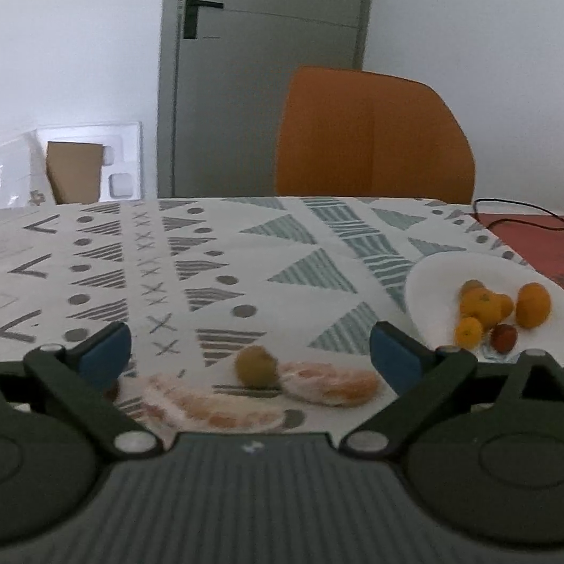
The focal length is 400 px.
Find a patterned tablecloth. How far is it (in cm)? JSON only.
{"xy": [204, 259], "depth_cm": 35.5}
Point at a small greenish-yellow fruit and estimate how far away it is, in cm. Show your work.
Position in the image: (256, 365)
Edges: (234, 367), (277, 367)
Size in the image = 277 - 234 = 43 px
Actual size: about 2.7 cm
Distance from the camera = focal length * actual size / size in the image = 400 * 2.7 / 43 = 25.1 cm
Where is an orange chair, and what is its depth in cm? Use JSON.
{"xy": [372, 138], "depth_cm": 77.3}
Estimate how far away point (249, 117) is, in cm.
162.5
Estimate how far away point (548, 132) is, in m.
0.769
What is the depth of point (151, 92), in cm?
148.0
